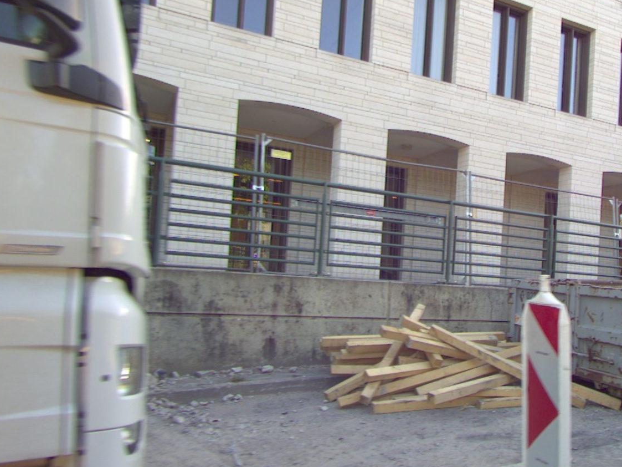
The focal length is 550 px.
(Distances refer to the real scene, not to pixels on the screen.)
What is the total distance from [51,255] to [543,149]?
1497 centimetres

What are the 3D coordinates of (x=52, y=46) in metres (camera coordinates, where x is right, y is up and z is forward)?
(-0.93, 0.65, 2.21)

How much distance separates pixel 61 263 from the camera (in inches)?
87.4

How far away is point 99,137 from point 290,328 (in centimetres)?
487

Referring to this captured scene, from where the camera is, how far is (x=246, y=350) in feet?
22.0

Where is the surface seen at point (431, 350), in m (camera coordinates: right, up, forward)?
(1.37, -1.29, 6.06)

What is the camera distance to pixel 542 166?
54.1 ft

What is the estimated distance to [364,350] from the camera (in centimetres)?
645

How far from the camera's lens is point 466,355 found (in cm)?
621

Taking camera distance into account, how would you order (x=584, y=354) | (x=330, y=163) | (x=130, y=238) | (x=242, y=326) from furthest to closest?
(x=330, y=163), (x=242, y=326), (x=584, y=354), (x=130, y=238)

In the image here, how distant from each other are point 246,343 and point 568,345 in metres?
3.85

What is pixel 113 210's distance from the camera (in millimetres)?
2280

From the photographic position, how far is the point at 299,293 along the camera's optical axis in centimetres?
697

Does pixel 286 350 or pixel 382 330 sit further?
pixel 286 350

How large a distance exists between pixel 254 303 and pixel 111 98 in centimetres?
465

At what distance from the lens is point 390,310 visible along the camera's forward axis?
741cm

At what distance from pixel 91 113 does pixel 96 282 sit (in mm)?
631

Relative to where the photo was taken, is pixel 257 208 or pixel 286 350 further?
pixel 257 208

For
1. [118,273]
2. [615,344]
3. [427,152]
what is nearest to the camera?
[118,273]

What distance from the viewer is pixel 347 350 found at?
634 cm

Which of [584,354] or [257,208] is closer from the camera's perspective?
[584,354]

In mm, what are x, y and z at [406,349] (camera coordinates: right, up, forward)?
(1174, -1368, 6573)

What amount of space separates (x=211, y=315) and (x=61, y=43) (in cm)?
471
